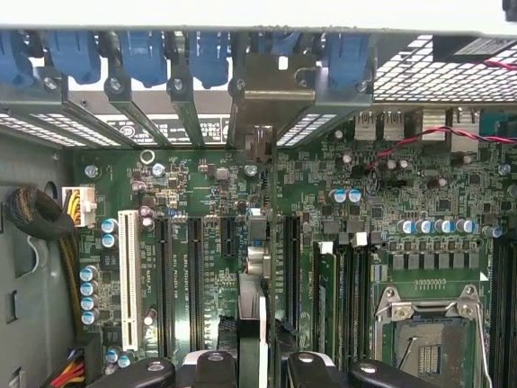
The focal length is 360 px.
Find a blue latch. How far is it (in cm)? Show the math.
Position in the image: (144, 54)
Edge pixels: (123, 61), (164, 55)
Apparent size = √((164 − 123)² + (61 − 55)²) = 41 px
True size ≈ 1.2 cm
Depth = focal length × true size / apparent size = 360 × 1.2 / 41 = 10.5 cm
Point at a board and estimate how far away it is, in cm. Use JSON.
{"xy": [382, 180], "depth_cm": 22.1}
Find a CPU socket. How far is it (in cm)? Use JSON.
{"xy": [423, 338], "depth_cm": 23.7}
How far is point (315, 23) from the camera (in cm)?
7.6
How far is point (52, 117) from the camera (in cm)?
13.5
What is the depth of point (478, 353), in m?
0.240
